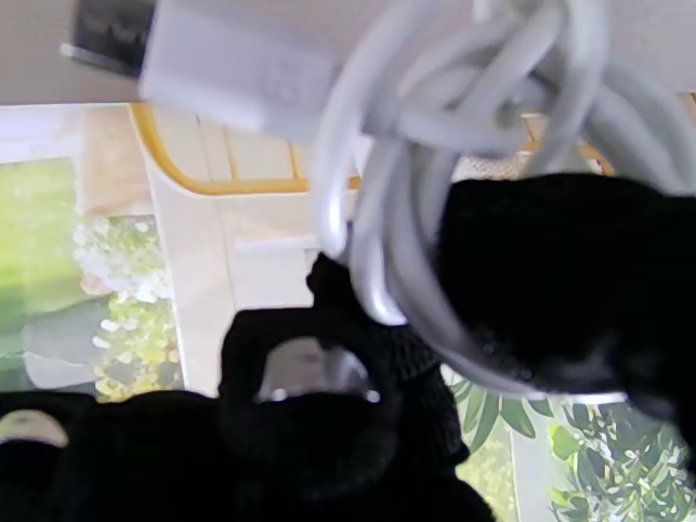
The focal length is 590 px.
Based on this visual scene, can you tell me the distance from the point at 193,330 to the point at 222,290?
0.037 m

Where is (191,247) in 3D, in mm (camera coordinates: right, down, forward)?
(-111, -10, 407)

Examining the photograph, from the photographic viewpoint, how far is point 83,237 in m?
0.369

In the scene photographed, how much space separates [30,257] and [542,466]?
19.71 inches

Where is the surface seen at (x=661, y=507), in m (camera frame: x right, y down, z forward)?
(0.342, 0.276, 0.711)

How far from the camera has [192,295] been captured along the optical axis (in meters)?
0.402

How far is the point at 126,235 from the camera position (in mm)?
383

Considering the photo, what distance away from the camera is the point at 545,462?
1.973ft

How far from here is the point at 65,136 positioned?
0.377 m

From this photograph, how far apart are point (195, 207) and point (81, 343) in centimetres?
12.5

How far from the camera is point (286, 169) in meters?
0.463

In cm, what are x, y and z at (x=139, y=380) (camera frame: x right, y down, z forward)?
(-13.8, 7.9, 37.1)

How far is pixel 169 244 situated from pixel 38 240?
8.7 centimetres

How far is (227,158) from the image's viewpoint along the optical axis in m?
0.437

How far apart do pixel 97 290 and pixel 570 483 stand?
1.640 ft

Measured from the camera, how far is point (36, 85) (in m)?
0.326

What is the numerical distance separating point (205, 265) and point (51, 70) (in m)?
0.161

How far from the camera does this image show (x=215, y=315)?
409 millimetres
